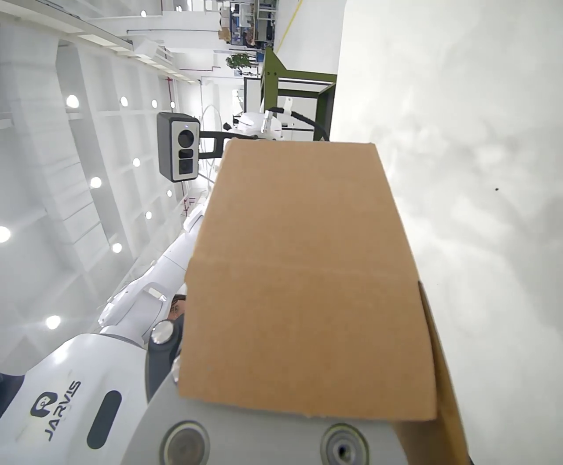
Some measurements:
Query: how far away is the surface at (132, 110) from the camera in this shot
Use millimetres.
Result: 4379 millimetres
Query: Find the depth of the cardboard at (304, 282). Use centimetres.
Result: 6.4 centimetres
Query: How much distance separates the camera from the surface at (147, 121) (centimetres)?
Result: 486.7 centimetres
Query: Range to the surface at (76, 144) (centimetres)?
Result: 351.7 centimetres
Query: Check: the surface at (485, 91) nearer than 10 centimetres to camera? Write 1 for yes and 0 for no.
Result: 0
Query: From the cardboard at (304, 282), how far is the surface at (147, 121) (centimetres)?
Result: 625.2 centimetres
